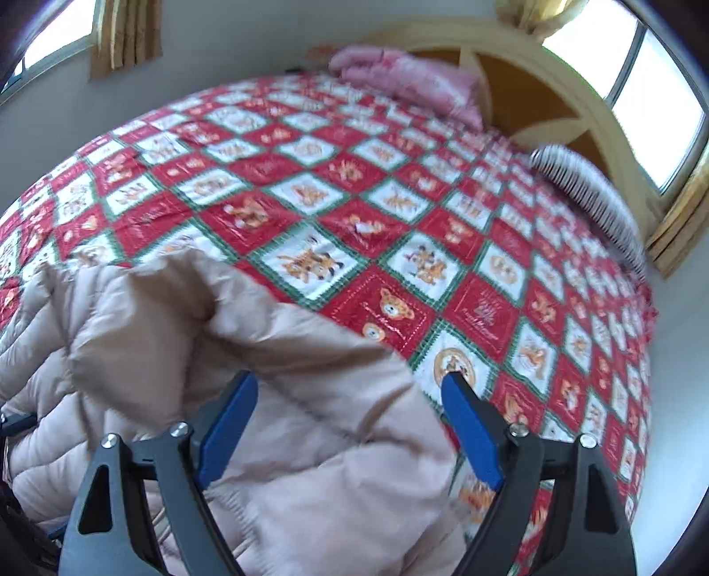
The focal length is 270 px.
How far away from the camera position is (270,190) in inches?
13.21

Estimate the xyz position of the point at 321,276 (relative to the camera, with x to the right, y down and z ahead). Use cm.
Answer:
(-2.5, -2.5, 27.6)

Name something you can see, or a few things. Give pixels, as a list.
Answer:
- striped pillow [589, 196]

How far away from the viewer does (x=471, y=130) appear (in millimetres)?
738

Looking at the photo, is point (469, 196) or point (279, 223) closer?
point (279, 223)

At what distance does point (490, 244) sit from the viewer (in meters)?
0.379

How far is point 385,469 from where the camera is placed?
0.472ft

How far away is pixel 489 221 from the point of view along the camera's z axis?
0.420 m

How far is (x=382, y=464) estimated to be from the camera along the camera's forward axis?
5.79 inches

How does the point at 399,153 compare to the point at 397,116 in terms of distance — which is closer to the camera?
the point at 399,153

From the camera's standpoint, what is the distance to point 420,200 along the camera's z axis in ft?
1.301

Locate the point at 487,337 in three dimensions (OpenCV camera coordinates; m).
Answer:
(0.164, 0.042, 0.282)

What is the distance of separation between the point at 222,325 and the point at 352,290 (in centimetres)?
14.2

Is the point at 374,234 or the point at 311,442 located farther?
the point at 374,234

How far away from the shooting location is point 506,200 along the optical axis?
49.5 centimetres

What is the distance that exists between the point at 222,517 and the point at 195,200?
1.119 feet

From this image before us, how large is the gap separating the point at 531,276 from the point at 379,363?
35.7 centimetres

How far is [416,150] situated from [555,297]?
1.322 feet
